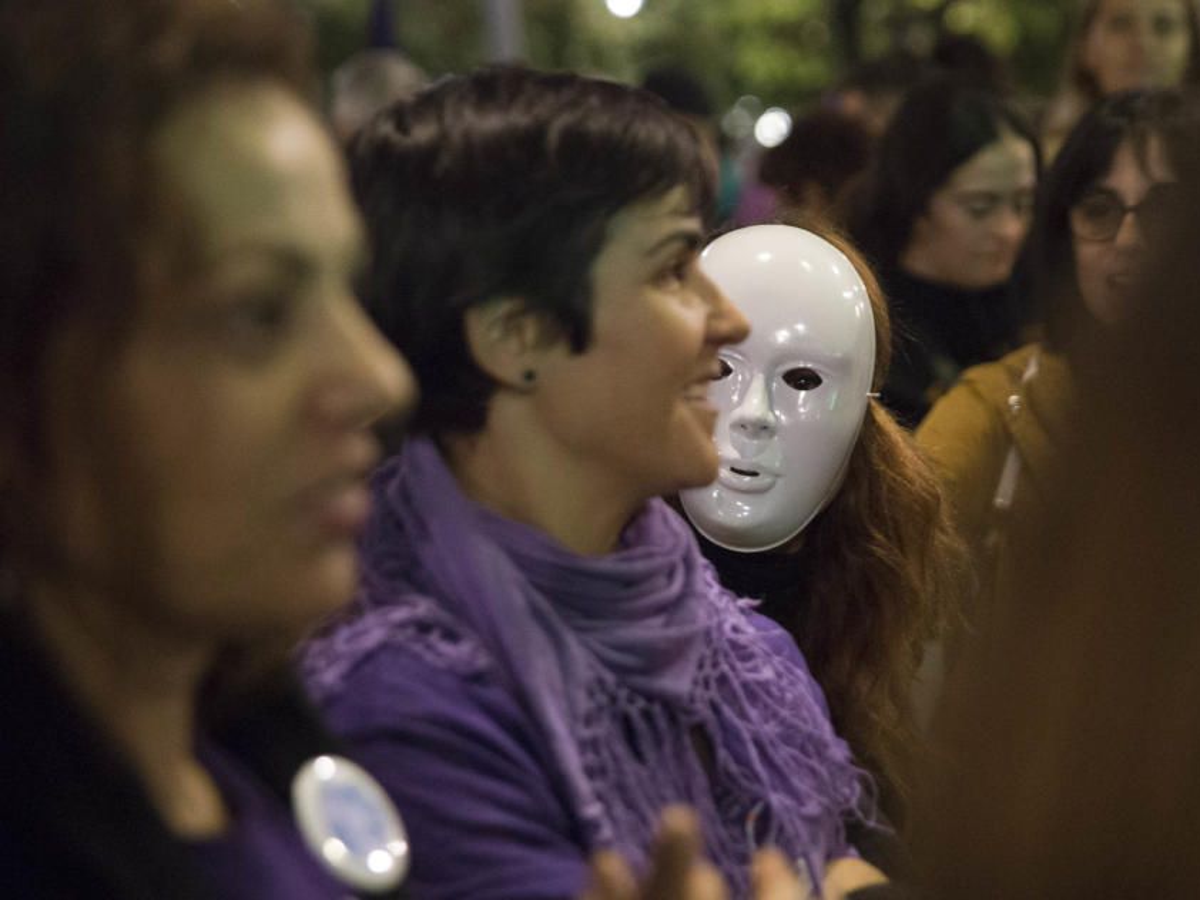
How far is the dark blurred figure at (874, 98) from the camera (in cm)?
661.3
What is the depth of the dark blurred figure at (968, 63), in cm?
673.8
